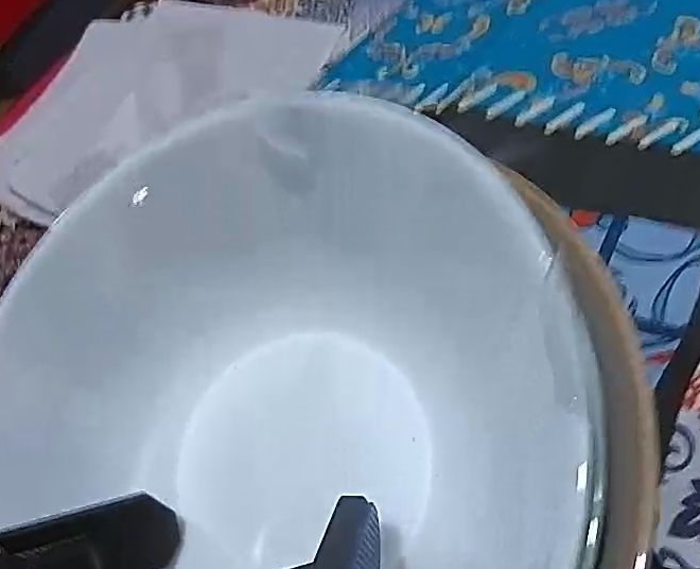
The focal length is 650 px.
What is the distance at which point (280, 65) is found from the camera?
54.6 centimetres

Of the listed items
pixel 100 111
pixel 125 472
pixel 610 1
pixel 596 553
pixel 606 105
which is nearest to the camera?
pixel 596 553

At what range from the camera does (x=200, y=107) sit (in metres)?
0.581

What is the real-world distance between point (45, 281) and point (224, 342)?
0.166ft

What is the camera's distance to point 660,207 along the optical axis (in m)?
0.159

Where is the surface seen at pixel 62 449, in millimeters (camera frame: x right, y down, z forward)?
(-78, 41, 159)

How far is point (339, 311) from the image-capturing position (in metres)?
0.152

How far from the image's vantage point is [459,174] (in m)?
0.112

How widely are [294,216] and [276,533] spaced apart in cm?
7.2

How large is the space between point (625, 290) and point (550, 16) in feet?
0.418

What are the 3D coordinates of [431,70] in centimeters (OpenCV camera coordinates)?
(2.8, -7.9, 23.4)

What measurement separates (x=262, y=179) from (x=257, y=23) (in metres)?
0.488

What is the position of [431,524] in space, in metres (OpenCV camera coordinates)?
(0.015, 0.047, 0.121)

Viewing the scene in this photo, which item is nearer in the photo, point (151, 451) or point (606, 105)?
point (151, 451)

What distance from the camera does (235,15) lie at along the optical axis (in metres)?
0.599

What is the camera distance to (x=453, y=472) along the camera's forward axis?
0.122 m

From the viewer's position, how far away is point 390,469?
0.134 meters

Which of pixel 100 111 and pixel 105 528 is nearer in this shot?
pixel 105 528

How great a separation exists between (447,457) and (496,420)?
0.056 feet

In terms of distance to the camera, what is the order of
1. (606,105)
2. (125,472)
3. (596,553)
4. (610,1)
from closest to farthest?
(596,553)
(125,472)
(606,105)
(610,1)

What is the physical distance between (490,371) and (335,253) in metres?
0.048

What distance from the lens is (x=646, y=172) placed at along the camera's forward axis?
6.61 inches

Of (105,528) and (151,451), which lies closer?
(105,528)
